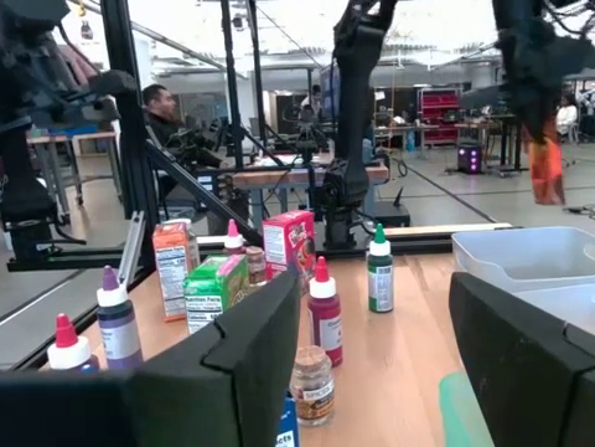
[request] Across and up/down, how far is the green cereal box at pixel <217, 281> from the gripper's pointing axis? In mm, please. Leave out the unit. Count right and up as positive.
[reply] (-126, -127)
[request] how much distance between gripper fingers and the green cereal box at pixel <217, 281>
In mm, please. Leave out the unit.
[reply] 294
